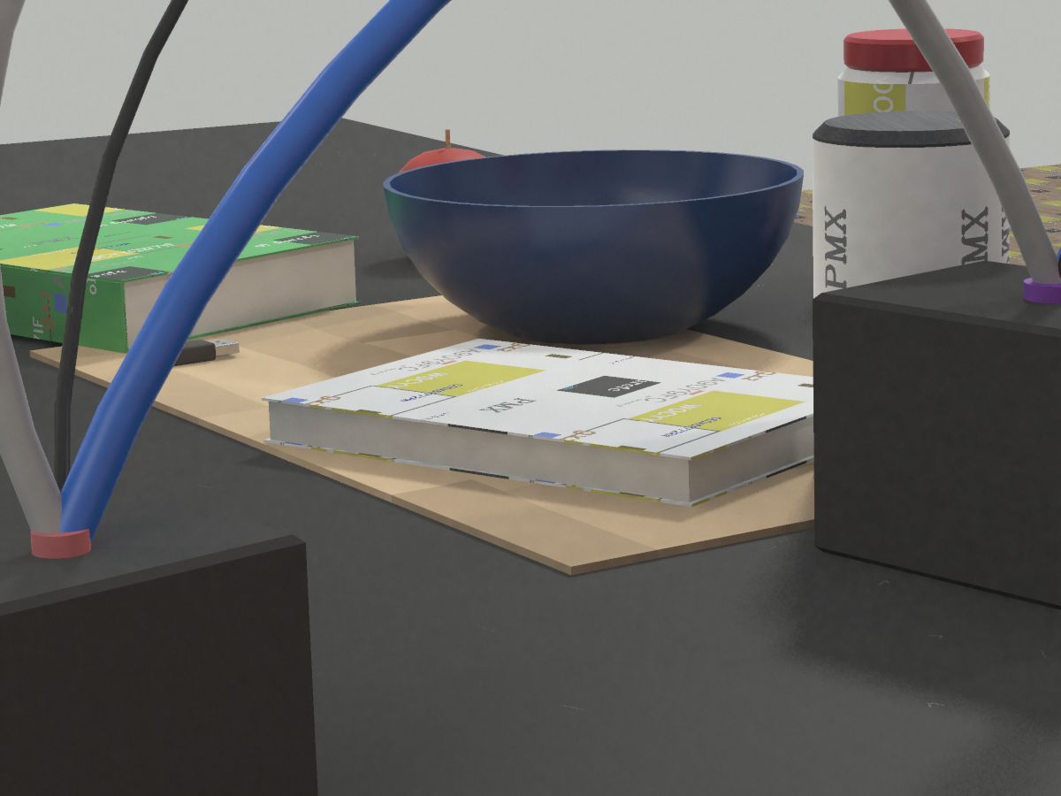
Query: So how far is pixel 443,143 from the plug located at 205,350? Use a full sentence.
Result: From pixel 443,143 to the plug located at 205,350 it is 0.8 meters.
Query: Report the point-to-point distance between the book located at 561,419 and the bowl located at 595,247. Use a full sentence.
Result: From the book located at 561,419 to the bowl located at 595,247 it is 0.2 meters.
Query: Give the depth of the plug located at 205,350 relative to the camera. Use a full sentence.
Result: The distance between the lens and the plug located at 205,350 is 1.2 meters.
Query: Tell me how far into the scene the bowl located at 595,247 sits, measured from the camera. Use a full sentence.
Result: From the viewpoint of this photo, the bowl located at 595,247 is 1.2 meters away.
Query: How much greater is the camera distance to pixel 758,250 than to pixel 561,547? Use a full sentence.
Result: The distance from the camera to pixel 758,250 exceeds that to pixel 561,547 by 0.3 meters.
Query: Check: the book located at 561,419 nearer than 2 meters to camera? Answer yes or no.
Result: Yes
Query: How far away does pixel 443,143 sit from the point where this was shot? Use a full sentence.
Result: Pixel 443,143 appears at a camera distance of 2.0 meters.
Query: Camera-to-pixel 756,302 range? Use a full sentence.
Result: Pixel 756,302 appears at a camera distance of 1.3 meters.
